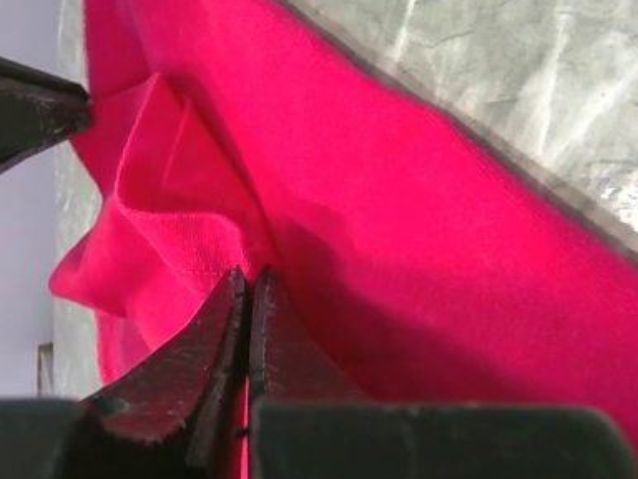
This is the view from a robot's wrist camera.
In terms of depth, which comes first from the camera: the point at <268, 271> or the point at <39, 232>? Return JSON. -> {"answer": "point at <268, 271>"}
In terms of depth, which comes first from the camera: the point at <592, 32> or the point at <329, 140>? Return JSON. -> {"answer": "point at <592, 32>"}
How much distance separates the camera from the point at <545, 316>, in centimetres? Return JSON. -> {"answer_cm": 9.9}
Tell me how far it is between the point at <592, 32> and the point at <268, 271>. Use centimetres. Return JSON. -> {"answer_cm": 7.9}
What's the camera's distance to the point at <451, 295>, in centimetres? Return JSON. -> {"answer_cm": 11.5}
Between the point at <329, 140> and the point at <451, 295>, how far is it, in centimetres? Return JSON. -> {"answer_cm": 4.5}
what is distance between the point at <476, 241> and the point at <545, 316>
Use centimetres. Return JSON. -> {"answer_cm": 1.6}
